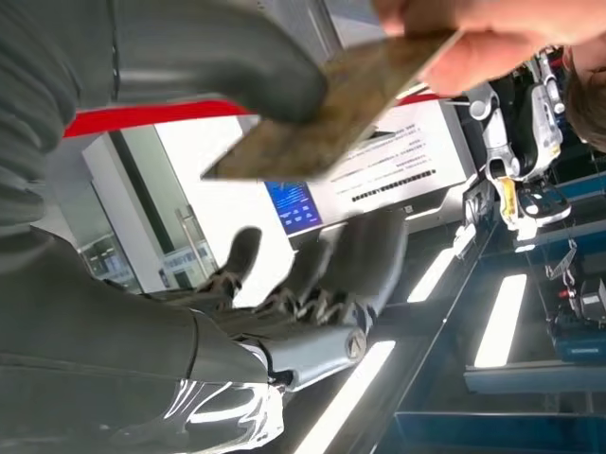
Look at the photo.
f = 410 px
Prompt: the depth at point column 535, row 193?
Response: About 190.1 cm from the camera.

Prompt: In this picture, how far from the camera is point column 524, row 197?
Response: I'd estimate 192.3 cm.

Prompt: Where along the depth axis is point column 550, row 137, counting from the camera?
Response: The camera is 177.0 cm from point column 550, row 137.

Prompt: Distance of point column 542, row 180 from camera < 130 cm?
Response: No

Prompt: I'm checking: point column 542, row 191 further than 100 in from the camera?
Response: No

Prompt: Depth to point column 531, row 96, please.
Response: I'd say 174.6 cm.

